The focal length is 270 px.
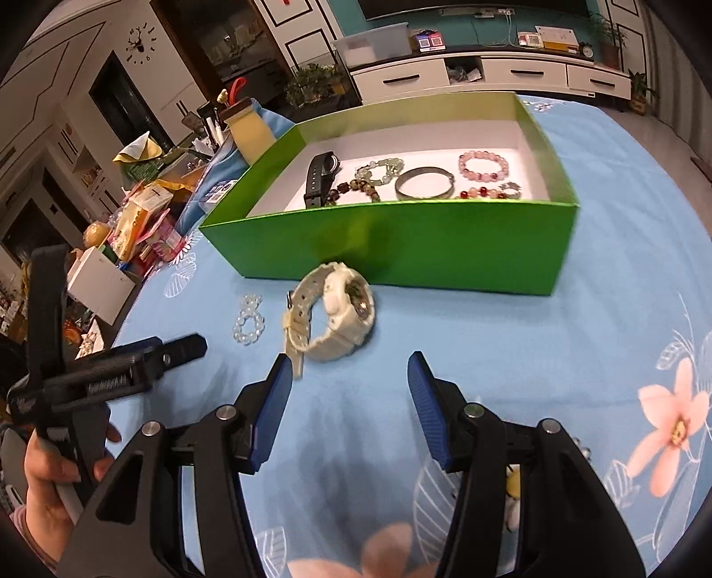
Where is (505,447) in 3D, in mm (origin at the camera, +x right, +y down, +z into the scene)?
(43, 44, 58)

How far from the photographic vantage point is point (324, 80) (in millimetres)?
1526

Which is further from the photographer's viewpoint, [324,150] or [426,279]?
[324,150]

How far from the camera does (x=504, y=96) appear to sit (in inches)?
7.74

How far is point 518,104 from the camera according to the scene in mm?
182

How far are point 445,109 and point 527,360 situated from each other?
0.26 meters

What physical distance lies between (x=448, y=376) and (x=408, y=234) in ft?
0.27

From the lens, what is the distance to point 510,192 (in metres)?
0.20

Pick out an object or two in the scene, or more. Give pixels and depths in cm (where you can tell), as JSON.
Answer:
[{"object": "clear bead bracelet", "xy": [248, 320]}, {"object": "black watch", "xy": [321, 176], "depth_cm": 28.6}, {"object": "green bead bracelet", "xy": [378, 176]}, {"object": "white watch", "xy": [331, 311], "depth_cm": 15.6}, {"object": "green box", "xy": [400, 240], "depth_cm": 15.3}, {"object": "metal bangle", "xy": [424, 182]}]

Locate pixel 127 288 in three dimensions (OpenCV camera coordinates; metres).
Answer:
(-0.426, -0.002, 0.393)

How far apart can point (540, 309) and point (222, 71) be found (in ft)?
13.87

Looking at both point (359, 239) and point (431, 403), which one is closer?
point (431, 403)

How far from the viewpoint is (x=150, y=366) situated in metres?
0.12

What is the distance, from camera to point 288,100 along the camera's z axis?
1.65m

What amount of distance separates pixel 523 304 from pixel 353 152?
27.8cm

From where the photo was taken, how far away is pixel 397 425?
0.14m

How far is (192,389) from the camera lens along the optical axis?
204mm

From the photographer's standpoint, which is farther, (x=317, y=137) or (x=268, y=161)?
(x=317, y=137)
